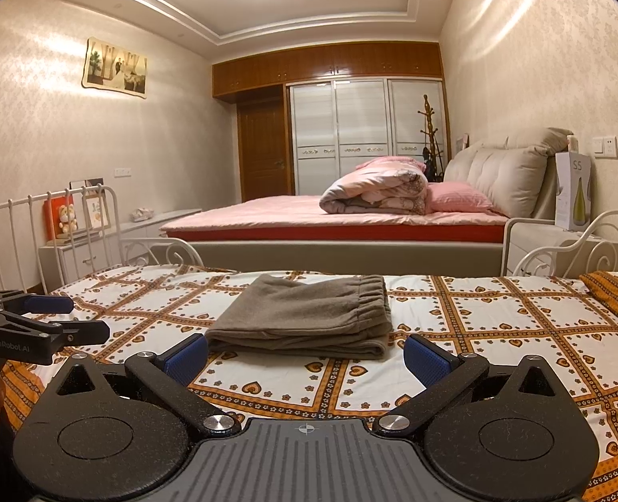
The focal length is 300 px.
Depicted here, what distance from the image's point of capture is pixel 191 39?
9.178 ft

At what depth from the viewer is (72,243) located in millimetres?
1543

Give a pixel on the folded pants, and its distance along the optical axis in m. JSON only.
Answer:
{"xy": [307, 316], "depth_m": 0.349}

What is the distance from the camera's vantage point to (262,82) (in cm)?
362.0

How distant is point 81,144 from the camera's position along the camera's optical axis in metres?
1.859

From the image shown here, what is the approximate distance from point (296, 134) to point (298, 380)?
390.7 cm

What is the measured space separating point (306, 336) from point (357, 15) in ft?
12.580

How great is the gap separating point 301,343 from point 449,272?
39.40 inches

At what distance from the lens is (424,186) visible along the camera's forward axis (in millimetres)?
1213

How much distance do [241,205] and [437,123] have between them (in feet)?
9.024

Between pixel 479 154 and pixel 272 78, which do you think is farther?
pixel 272 78

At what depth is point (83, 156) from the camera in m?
1.897

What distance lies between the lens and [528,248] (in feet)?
2.855

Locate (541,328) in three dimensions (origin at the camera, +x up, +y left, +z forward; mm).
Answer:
(-109, -346, 331)

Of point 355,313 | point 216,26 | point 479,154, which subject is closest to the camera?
point 355,313

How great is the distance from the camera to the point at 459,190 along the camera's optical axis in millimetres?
1260

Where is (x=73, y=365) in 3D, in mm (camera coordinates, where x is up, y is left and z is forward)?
(-33, 71, 64)

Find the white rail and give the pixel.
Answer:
(175,248)

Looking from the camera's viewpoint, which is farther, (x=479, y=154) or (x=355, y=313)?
(x=479, y=154)
